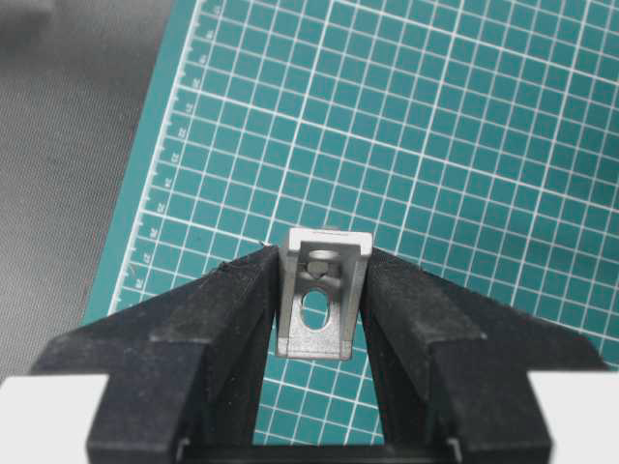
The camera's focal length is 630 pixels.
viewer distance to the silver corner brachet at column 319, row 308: 9.2 inches
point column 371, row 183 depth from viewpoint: 9.3 inches
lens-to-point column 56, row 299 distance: 9.2 inches
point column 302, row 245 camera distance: 5.5 inches
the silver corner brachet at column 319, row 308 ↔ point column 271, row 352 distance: 1.0 inches
